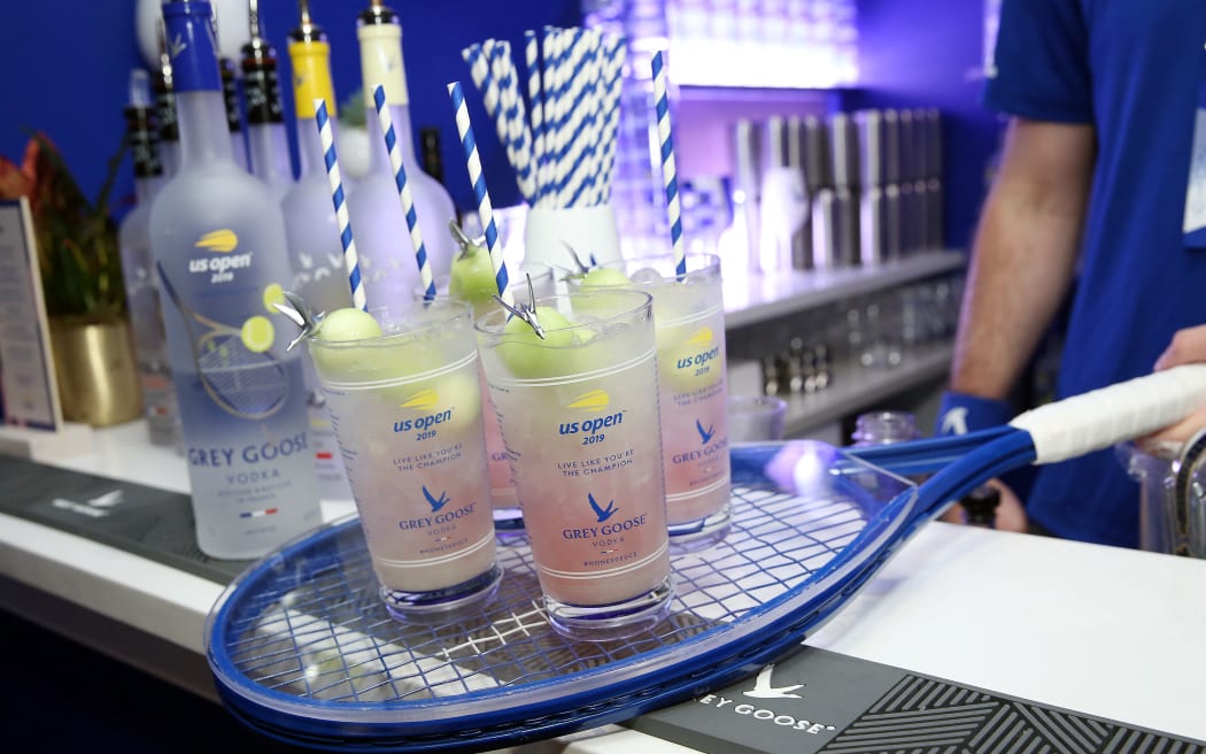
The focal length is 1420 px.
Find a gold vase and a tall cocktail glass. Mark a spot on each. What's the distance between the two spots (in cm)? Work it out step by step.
Gold vase: at (95, 370), depth: about 107.7 cm
Tall cocktail glass: at (585, 456), depth: about 59.8 cm
Offset in the image plane: about 37.9 cm
Depth offset = 107.7 - 59.8 = 47.9 cm
Straight-line distance = sqrt(offset in the image plane^2 + depth offset^2) = sqrt(37.9^2 + 47.9^2) = 61.1 cm
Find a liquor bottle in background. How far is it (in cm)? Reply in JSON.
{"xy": [146, 268], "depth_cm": 101.9}
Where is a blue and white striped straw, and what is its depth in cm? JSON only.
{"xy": [670, 166], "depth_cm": 66.7}
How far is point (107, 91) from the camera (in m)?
1.306
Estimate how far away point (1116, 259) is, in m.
1.024
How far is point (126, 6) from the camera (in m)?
1.319
